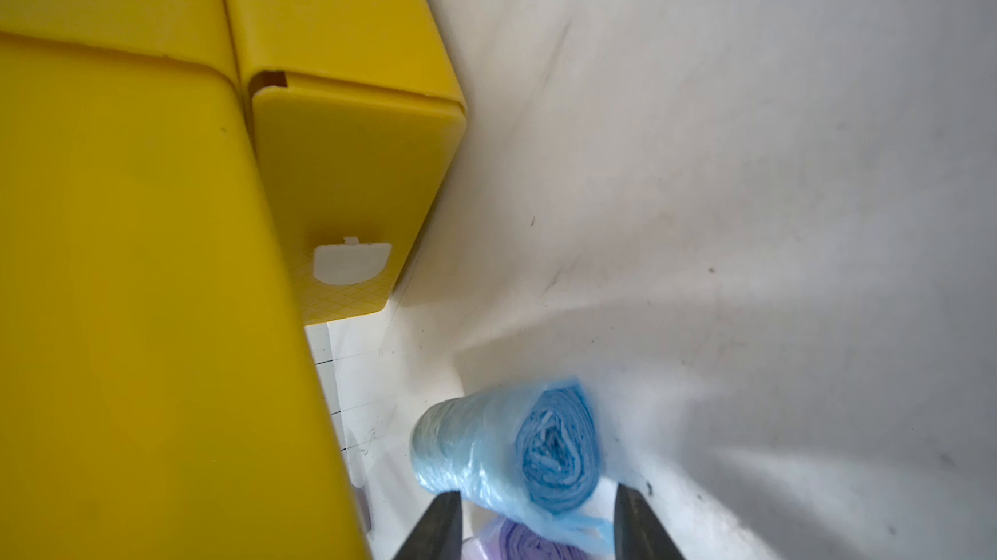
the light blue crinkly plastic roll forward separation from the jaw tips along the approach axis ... 2cm.
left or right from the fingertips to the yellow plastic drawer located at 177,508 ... Left.
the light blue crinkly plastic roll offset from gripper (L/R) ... 1cm to the left.
